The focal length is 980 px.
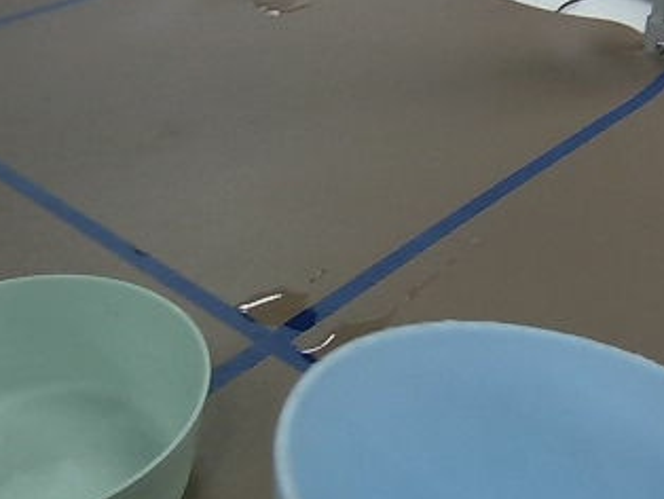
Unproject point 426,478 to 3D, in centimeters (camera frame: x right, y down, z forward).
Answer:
(1.5, 3.8, 16.0)

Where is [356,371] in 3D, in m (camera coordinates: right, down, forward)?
(0.004, 0.018, 0.148)

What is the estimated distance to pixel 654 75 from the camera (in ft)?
1.98

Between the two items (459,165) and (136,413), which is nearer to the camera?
(136,413)

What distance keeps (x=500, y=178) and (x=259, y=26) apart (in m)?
0.25

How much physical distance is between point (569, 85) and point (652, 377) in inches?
18.33

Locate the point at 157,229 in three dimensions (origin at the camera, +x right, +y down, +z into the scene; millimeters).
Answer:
(-82, -10, 471)

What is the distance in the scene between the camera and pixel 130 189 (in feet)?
1.65

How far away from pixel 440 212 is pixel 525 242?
1.82 inches

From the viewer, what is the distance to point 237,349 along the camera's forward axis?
397mm

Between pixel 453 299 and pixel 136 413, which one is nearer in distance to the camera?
pixel 136 413

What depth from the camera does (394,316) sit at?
0.41m

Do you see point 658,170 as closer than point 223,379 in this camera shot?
No

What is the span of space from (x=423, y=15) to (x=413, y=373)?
568 millimetres

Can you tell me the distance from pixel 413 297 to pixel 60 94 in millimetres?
283

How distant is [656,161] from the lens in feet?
1.68

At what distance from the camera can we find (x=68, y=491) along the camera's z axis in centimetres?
33.1

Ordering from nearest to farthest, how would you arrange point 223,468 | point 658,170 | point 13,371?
point 223,468, point 13,371, point 658,170

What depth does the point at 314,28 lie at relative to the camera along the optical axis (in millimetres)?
669

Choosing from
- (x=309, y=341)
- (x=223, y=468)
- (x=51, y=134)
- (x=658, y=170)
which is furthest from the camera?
(x=51, y=134)

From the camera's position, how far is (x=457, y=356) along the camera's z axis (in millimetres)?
157

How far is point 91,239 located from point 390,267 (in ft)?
0.46

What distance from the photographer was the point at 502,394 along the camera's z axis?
16.0 centimetres
